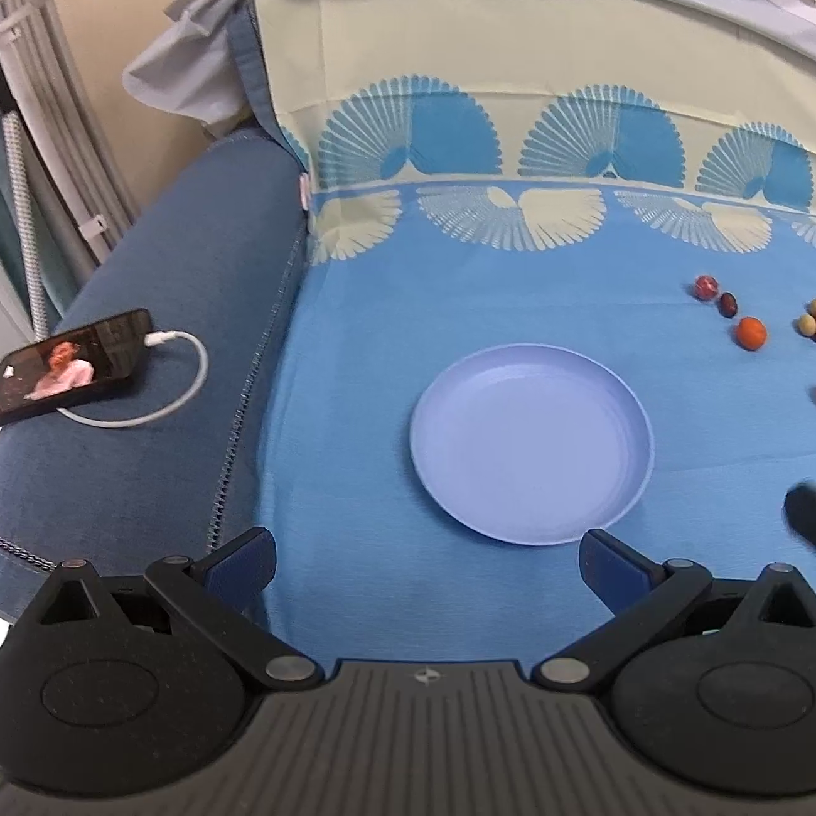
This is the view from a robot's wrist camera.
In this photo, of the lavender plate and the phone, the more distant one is the lavender plate.
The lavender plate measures 20.3 cm across.
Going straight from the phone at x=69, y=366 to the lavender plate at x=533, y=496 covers 37.1 cm.
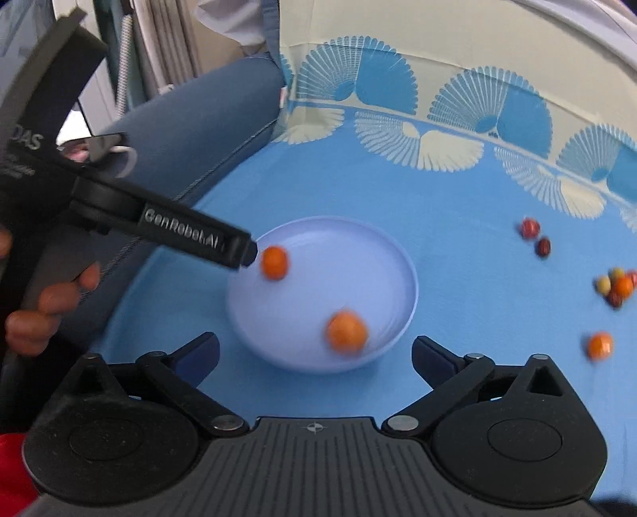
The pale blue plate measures 19.7 cm across.
